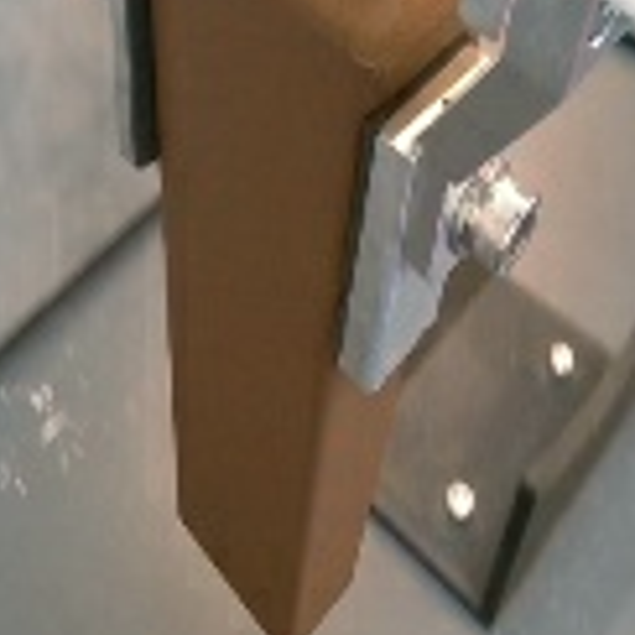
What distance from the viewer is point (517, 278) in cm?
41.4

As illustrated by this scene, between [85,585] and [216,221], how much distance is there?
0.657 feet

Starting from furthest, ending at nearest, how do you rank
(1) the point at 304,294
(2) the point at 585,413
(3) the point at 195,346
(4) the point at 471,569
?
(4) the point at 471,569 → (2) the point at 585,413 → (3) the point at 195,346 → (1) the point at 304,294

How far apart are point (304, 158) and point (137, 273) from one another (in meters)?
0.287

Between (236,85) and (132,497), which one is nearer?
(236,85)

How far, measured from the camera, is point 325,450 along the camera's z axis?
17.0 centimetres

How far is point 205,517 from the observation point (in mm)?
222

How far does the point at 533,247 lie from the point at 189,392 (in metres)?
0.270

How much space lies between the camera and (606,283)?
1.362ft

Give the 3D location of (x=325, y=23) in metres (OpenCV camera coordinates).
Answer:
(0.001, -0.032, 0.122)

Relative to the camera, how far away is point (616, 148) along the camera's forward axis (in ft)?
1.528

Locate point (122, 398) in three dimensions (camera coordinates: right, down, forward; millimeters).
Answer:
(-90, 28, 368)

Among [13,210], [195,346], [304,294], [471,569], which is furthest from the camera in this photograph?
[13,210]

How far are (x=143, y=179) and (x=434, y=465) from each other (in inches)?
7.23

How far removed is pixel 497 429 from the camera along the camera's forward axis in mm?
360

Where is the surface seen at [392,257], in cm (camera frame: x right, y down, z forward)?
(1.1, -0.7, 12.7)

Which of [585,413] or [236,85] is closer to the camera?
[236,85]

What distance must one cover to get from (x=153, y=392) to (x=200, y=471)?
0.541 ft

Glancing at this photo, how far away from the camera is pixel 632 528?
1.140 feet

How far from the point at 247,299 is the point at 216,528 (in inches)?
2.89

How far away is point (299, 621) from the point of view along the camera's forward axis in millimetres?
213

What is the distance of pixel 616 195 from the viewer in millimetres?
447

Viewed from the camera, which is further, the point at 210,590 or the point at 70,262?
the point at 70,262
